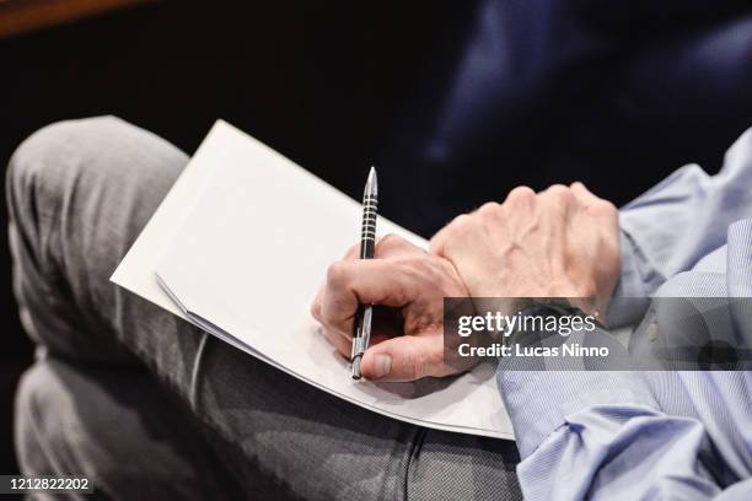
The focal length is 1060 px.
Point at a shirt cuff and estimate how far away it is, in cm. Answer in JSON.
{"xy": [564, 392], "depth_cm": 60.9}
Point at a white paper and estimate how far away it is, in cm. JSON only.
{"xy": [275, 275], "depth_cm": 66.2}
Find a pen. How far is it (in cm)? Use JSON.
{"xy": [366, 253], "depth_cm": 63.8}
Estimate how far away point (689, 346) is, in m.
0.617
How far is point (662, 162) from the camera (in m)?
0.823
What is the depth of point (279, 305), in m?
0.648
